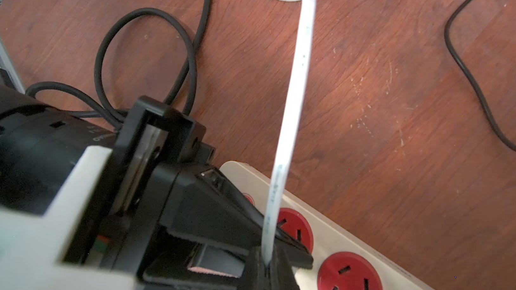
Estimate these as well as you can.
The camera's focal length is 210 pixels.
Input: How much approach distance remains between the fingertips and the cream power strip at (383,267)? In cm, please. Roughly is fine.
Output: 2
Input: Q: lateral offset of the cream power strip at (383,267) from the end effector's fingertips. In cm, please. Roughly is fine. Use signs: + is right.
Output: +7
